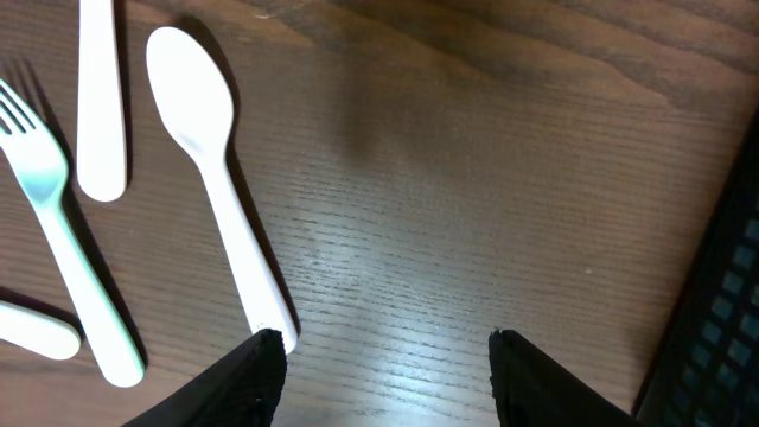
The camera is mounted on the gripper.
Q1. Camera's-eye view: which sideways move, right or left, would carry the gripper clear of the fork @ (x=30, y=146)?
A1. right

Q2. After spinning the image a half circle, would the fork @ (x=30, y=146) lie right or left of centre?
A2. right

